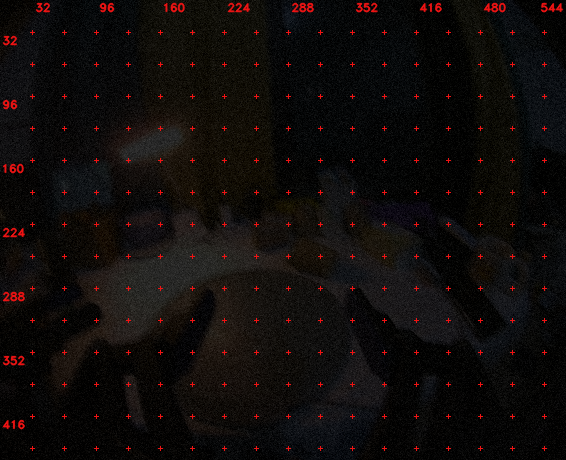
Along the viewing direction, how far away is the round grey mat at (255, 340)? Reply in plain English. Close to 282 millimeters.
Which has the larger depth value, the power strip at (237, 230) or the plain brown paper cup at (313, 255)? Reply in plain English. It would be the power strip.
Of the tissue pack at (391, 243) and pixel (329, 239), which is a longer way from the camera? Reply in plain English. Pixel (329, 239) is further.
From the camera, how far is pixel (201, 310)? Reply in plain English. That's 92 millimeters.
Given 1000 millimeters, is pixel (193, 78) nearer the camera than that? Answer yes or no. yes
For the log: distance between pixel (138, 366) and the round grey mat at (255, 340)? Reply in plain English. 255 millimeters
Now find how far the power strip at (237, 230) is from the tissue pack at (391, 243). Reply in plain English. I'd say 401 millimeters.
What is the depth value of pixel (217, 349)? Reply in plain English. Depth: 266 millimeters.
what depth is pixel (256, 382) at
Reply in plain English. That's 217 millimeters.
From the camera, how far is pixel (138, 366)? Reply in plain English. 52 millimeters, roughly.
